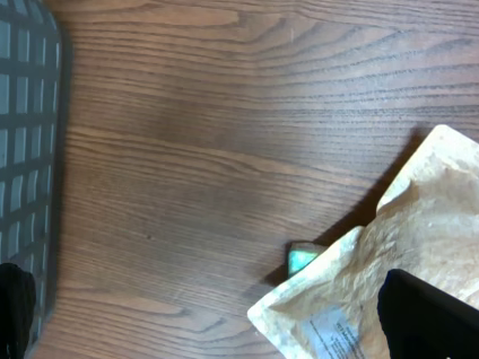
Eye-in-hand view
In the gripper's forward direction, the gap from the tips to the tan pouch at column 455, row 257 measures 10.5 cm.
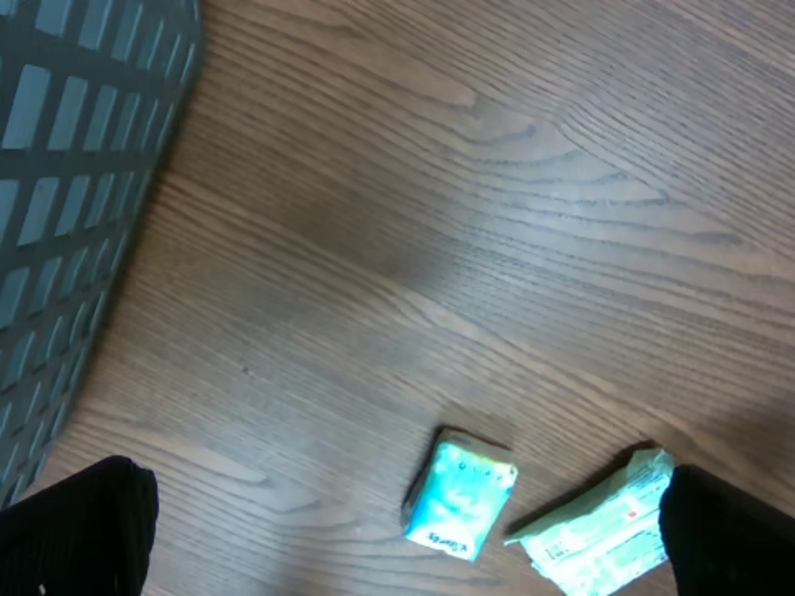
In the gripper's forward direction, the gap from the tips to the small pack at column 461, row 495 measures 17.9 cm.
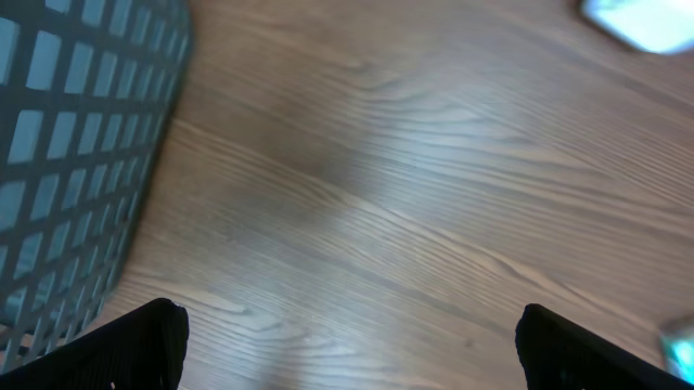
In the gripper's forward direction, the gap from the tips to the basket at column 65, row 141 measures 11.3 cm.
